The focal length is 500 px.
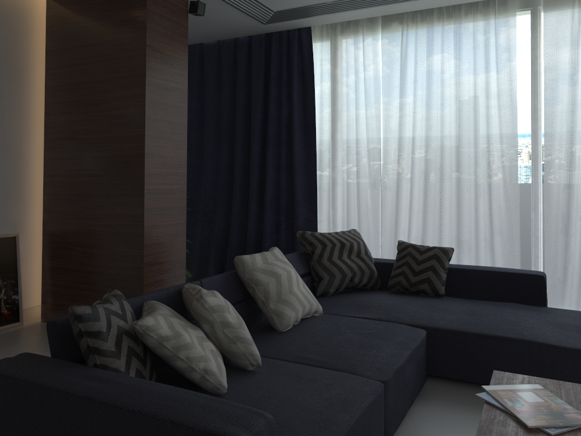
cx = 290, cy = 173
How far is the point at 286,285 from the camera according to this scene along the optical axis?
2707mm

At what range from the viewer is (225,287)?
103 inches

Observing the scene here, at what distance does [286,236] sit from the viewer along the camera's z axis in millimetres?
4806

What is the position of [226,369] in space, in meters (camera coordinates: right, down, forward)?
(-0.26, 0.81, 2.06)

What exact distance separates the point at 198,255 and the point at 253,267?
268cm

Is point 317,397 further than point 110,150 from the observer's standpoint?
No

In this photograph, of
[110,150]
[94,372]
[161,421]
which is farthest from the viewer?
[110,150]

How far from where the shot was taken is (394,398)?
7.01 feet

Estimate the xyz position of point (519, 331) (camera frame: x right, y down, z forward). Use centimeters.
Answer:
(121, 84, 265)

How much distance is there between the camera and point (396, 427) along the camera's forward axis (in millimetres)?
2139

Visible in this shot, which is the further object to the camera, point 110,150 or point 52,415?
point 110,150

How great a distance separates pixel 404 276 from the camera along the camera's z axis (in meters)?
3.49

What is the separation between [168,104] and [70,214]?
1.12 m

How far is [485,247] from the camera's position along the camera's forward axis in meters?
4.07

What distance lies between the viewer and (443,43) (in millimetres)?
4217

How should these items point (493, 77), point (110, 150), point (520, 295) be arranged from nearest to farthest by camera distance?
point (520, 295), point (110, 150), point (493, 77)

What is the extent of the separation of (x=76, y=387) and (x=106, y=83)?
2.65 meters

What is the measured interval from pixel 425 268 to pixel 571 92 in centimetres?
171

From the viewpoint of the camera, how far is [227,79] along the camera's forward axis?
510 centimetres

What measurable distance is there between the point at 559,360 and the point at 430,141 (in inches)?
83.6

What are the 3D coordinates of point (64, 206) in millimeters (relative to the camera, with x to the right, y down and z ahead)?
(-1717, 256, 3807)

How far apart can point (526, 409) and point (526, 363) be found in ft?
3.39

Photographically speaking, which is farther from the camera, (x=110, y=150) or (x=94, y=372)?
(x=110, y=150)
